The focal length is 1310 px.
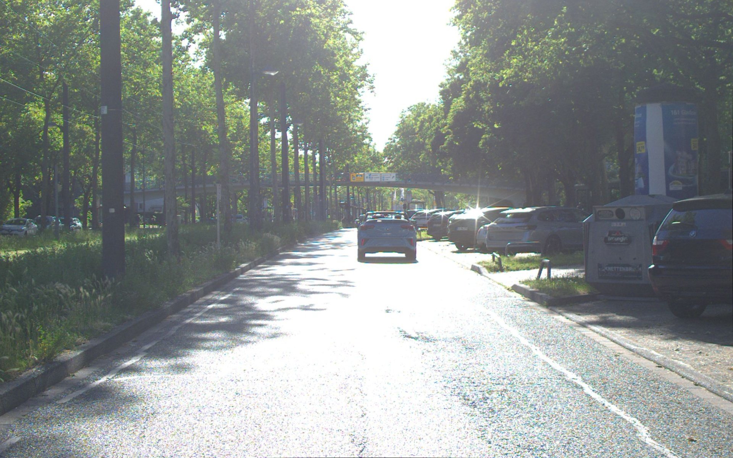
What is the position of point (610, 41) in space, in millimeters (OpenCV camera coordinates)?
(8644, -6396, 45943)

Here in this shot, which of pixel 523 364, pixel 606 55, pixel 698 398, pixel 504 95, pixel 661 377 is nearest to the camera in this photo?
pixel 698 398

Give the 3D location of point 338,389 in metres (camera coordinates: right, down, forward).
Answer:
(-0.22, 1.40, 11.13)

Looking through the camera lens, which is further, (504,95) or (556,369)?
(504,95)

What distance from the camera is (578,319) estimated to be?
18.3 metres

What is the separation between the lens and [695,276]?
640 inches

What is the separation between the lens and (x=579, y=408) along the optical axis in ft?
34.0

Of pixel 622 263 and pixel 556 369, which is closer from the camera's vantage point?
pixel 556 369

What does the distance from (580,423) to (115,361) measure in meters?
5.37

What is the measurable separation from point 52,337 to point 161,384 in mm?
1050

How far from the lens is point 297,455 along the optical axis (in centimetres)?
816

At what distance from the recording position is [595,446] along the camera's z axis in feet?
28.3

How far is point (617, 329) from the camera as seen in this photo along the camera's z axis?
667 inches

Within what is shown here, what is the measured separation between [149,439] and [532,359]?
230 inches

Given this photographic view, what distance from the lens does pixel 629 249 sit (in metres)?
20.4

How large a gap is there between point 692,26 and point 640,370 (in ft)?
112

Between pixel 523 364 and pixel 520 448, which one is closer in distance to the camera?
pixel 520 448

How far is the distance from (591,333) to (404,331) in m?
2.42

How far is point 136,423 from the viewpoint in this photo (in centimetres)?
943

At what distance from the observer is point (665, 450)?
8.57m

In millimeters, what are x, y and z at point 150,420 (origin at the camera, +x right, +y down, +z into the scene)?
(-1567, 1431, 9617)

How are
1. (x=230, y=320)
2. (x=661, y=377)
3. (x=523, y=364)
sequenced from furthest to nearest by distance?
(x=230, y=320)
(x=523, y=364)
(x=661, y=377)

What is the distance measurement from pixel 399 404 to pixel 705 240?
23.5 feet
